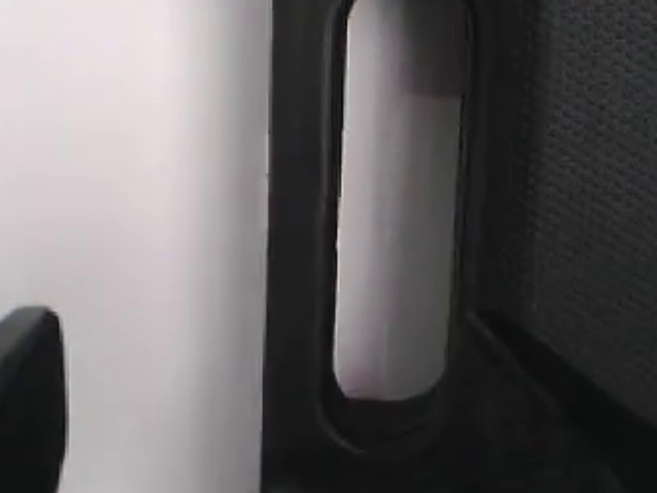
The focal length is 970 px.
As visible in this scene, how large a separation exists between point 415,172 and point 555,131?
0.209 feet

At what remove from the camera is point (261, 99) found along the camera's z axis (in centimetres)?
22.6

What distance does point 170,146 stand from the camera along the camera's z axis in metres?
0.23

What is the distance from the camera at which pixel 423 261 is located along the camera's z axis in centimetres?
23.4

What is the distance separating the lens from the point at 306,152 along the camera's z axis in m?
0.19

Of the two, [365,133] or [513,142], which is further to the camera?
[365,133]

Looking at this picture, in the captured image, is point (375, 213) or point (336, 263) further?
point (375, 213)

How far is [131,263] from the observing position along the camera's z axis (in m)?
0.24

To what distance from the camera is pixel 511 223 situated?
6.79 inches

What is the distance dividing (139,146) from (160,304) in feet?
0.13

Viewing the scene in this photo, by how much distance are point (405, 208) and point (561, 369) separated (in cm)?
12.8

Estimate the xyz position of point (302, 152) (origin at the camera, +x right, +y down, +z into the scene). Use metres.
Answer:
(-0.005, -0.018, 0.191)

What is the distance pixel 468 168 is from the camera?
178 mm

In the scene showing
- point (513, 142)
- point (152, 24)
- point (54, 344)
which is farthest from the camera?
point (152, 24)

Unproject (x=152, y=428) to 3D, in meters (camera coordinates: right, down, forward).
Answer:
(-0.044, 0.046, 0.248)

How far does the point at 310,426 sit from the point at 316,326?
0.065 ft

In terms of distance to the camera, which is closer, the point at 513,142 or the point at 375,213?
the point at 513,142

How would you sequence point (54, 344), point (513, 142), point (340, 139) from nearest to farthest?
point (54, 344)
point (513, 142)
point (340, 139)

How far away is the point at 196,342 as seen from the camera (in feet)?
0.79

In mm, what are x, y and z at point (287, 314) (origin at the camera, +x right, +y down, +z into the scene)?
(-8, 14, 199)

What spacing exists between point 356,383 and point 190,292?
4.6 centimetres

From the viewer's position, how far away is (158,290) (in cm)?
23.9

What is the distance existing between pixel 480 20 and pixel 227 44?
0.07 metres
